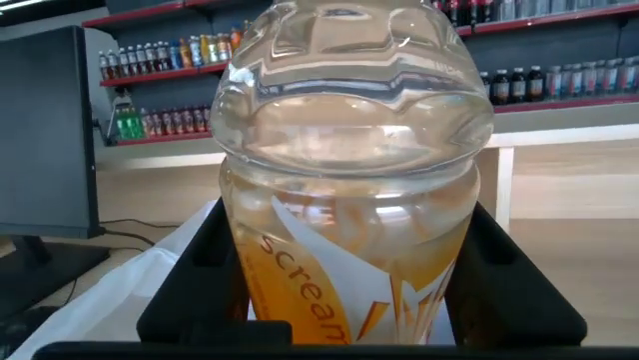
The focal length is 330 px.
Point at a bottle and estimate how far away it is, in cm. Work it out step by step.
Position in the image: (535, 78)
Edge pixels: (535, 65), (535, 101)
Apparent size = 101 - 65 = 36 px
Physical size ~ 18.2 cm
Distance = focal length * physical size / apparent size = 330 * 18.2 / 36 = 166.8 cm
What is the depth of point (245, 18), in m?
1.925
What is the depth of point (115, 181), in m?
0.660
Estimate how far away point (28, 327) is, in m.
0.390
